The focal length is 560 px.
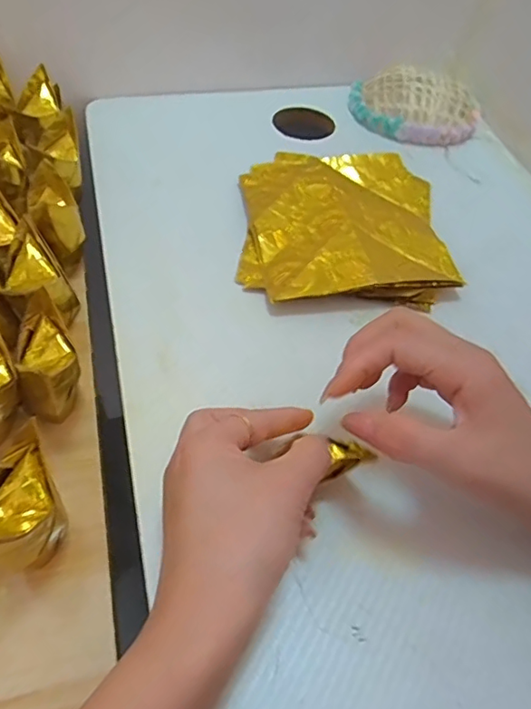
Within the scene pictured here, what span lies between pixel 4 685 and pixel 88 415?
13.8 centimetres

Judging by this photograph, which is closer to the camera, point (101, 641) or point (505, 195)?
point (101, 641)

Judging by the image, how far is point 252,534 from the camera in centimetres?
21.6

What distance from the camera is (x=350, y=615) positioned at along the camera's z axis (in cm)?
26.1

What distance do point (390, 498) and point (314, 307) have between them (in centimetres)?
13.8

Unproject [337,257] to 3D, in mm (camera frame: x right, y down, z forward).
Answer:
(50, -67, 386)

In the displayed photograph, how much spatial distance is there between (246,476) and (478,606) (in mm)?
138

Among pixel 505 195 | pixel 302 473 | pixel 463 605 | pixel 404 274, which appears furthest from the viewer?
pixel 505 195

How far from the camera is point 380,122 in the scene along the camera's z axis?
0.52 metres

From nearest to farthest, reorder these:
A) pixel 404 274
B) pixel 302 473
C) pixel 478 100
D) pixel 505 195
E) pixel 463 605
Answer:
pixel 302 473, pixel 463 605, pixel 404 274, pixel 505 195, pixel 478 100

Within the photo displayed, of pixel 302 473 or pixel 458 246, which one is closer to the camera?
pixel 302 473

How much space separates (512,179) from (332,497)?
359 millimetres

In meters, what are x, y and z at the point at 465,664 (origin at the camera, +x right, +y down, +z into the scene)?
(0.091, 0.141, 0.254)

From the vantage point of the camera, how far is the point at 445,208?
1.552 feet

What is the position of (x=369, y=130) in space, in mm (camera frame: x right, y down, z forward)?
(98, -211, 524)

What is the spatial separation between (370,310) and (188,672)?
0.25m

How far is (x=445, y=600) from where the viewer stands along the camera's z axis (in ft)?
0.89

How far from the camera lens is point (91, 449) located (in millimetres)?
316

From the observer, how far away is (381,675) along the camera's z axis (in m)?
0.25

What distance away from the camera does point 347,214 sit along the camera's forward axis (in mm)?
415

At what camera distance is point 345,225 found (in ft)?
1.33

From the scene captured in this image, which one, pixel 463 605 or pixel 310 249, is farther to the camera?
pixel 310 249

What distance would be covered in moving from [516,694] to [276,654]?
4.27 inches
